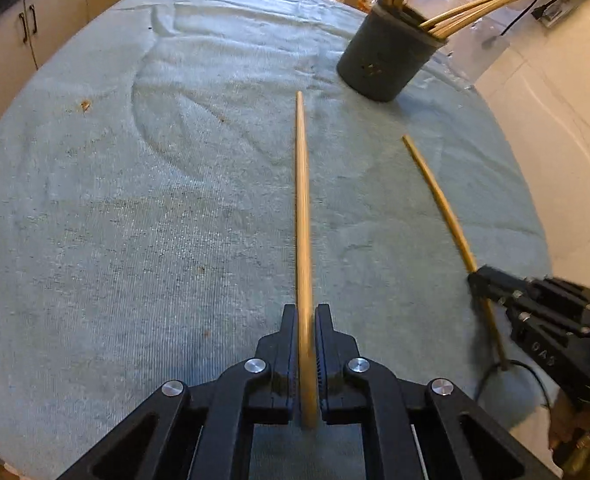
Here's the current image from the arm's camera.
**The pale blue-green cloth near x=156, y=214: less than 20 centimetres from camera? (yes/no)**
Yes

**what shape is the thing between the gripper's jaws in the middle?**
long, thin and tapered

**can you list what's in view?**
there are wooden sticks, a dark cup, a blue-green cloth, two black grippers, part of a cabinet and a tiled floor.

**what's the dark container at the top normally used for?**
holding things upright

